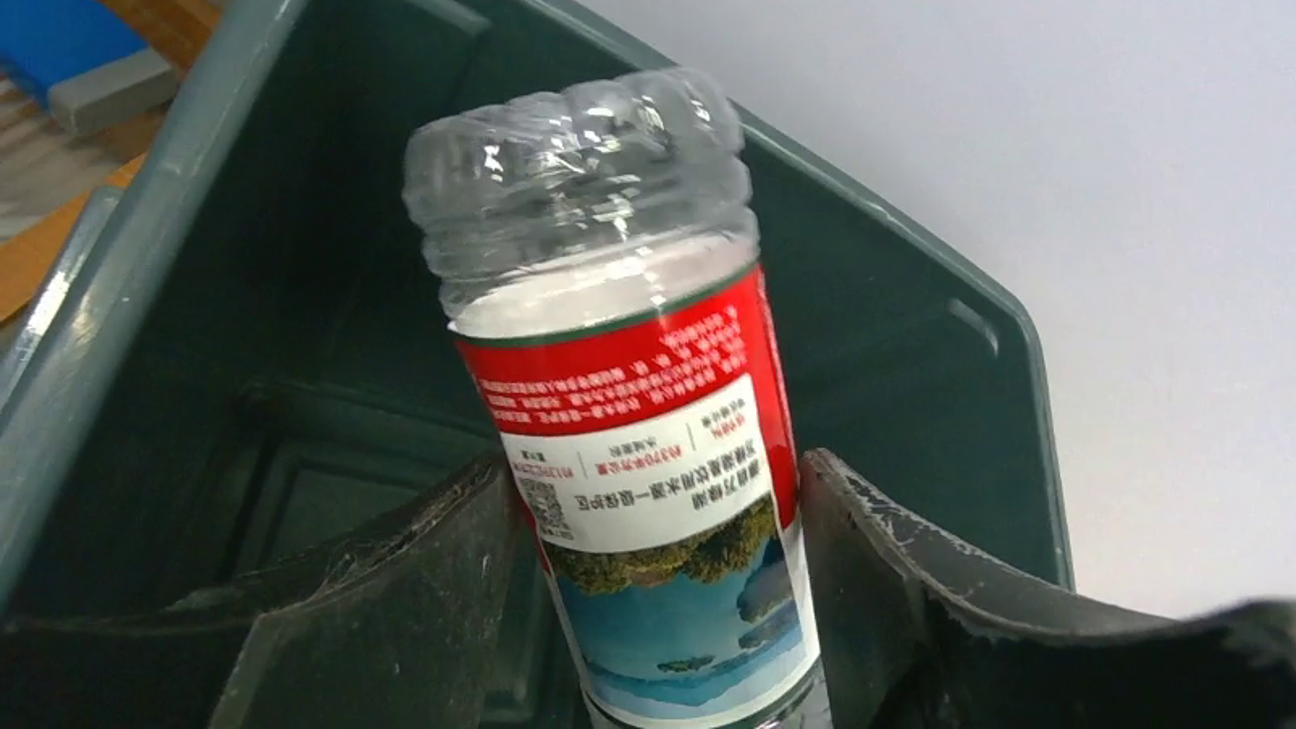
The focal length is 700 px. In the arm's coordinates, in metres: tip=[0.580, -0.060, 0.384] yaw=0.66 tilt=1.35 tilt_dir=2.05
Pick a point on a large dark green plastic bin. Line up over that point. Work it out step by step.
Large dark green plastic bin: pixel (288, 422)
Spot straight below the gripper: (660, 460)
Error right in the picture ≈ -0.031 m
Error up in the picture ≈ 0.095 m
Picture right, in the arm's axes = (cos(yaw), sin(yaw)) = (cos(0.66), sin(0.66)) = (0.790, 0.613)
Picture up, in the arm's axes = (-sin(yaw), cos(yaw)) = (-0.613, 0.790)
Move = error right × picture right + error up × picture up = -0.031 × (0.790, 0.613) + 0.095 × (-0.613, 0.790) = (-0.083, 0.056) m
Goal = tip + move = (0.580, -0.060) + (-0.083, 0.056) = (0.497, -0.004) m
Distance to move = √((-0.083)² + 0.056²) = 0.100 m
Lined up already (within 0.02 m)? 0.100 ≥ 0.02, so no
